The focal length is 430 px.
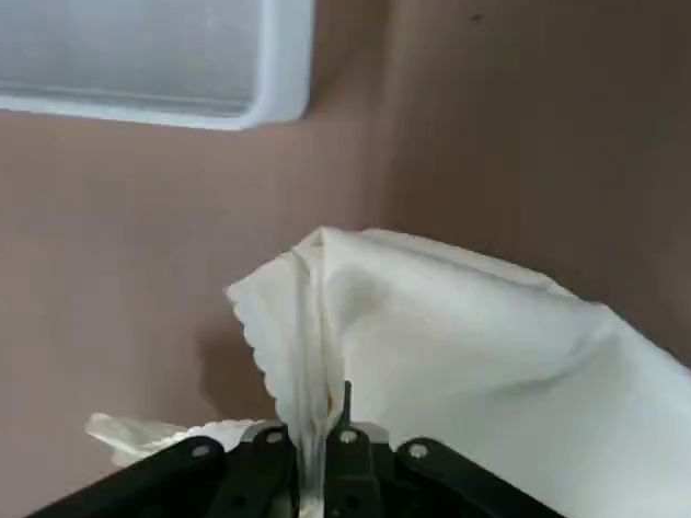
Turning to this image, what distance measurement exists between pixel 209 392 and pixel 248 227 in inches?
4.90

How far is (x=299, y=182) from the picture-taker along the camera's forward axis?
0.846 ft

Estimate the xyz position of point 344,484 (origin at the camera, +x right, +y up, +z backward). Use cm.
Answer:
(0.0, -4.4, -8.2)

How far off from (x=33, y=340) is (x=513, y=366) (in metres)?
0.329

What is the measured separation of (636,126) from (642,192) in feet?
0.118

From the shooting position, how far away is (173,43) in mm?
251

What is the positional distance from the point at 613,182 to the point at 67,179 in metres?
0.335

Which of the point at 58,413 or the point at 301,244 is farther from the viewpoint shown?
the point at 58,413

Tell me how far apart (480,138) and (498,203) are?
0.126 ft

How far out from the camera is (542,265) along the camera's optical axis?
0.822 feet

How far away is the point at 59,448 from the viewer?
330 millimetres

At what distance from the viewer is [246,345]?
0.945 feet

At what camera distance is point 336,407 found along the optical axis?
0.127 m

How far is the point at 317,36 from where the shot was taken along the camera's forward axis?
23.6cm

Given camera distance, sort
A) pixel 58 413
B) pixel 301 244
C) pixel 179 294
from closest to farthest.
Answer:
pixel 301 244, pixel 179 294, pixel 58 413

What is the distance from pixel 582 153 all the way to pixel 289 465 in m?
0.224

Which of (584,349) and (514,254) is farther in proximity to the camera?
(514,254)

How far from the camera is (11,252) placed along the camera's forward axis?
296 mm

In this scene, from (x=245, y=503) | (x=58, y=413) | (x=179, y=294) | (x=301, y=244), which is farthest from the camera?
(x=58, y=413)

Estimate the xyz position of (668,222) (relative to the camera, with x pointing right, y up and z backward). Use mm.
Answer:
(182, 20, -236)

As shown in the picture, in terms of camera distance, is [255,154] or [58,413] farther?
[58,413]

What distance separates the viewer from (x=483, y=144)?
24.0 centimetres

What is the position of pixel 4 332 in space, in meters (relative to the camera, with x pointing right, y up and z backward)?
(-0.252, -0.054, -0.312)
